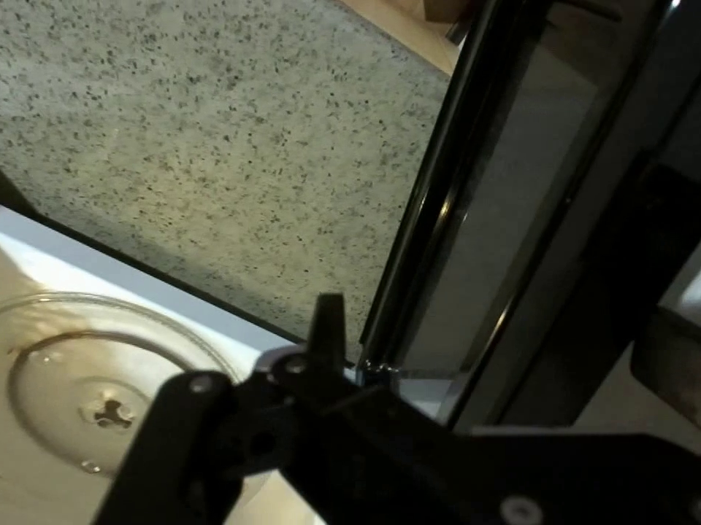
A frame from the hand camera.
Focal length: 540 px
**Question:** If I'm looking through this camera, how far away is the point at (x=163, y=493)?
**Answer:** 8.3 centimeters.

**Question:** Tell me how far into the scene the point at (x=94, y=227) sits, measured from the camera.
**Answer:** 47.4 centimeters.

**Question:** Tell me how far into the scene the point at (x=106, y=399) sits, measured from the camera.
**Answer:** 51.1 centimeters.

